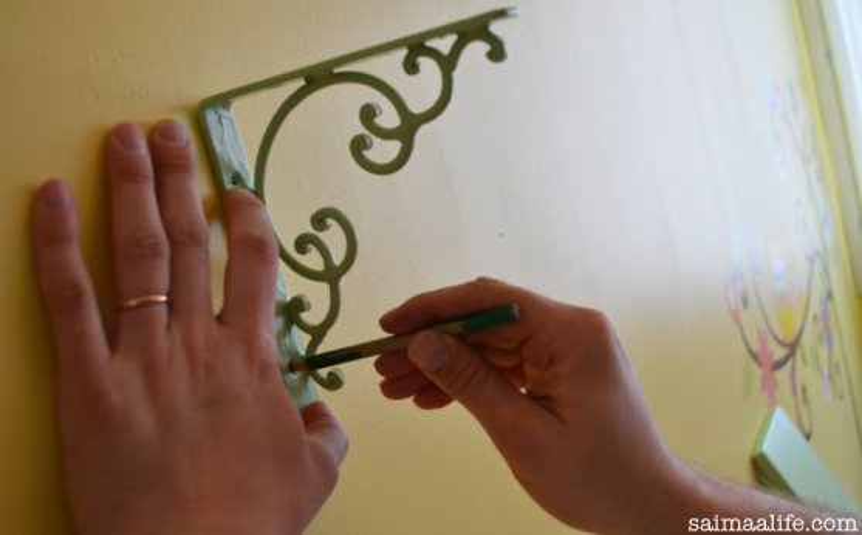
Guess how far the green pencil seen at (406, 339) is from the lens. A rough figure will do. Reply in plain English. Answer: Depth: 21 inches.
